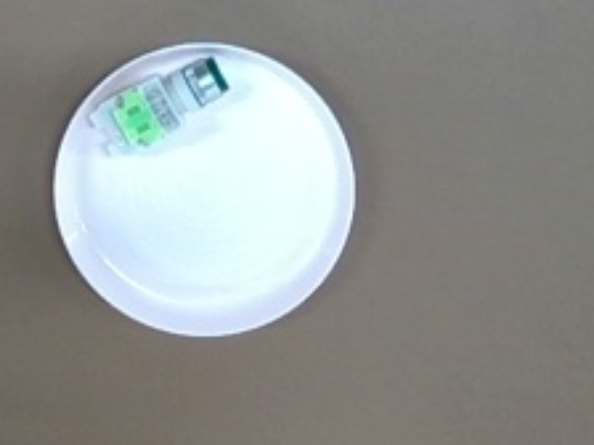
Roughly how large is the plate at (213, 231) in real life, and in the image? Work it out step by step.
Physical span: about 18.5 cm
Edges: (54, 189), (354, 189)
Apparent span = 354 - 54 = 300 px
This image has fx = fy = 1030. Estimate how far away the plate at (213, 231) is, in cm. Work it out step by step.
Distance from the camera = focal length * physical span / apparent span = 1030 * 18.5 / 300 = 63.5 cm
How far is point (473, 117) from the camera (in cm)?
63.4
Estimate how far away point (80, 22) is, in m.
0.634
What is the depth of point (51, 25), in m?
0.636
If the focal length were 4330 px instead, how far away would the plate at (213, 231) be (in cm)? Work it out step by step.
Distance from the camera = focal length * physical span / apparent span = 4330 * 18.5 / 300 = 267.0 cm
